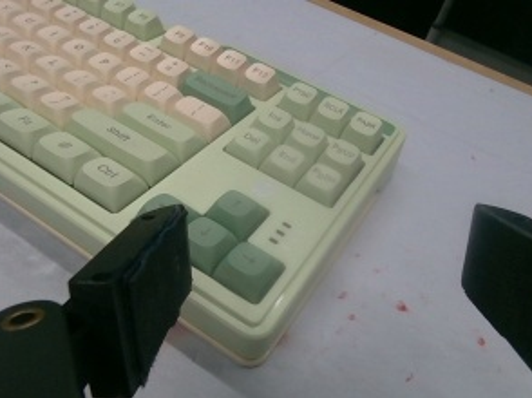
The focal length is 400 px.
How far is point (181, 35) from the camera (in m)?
0.227
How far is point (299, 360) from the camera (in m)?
0.148
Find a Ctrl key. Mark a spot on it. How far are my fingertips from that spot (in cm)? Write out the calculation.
Where the fingertips would meet: pixel (327, 240), depth ≈ 11.2 cm
Ctrl key: pixel (105, 181), depth ≈ 14.9 cm
Ahead = object depth − fingertip depth = 14.9 − 11.2 = 3.7 cm
Right of the fingertips ≈ -8.1 cm
Down from the fingertips ≈ -2.0 cm
Distance = √(ahead² + right² + down²) = √(3.7² + (-8.1)² + (-2.0)²) = 9.1 cm
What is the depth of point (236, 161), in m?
0.179
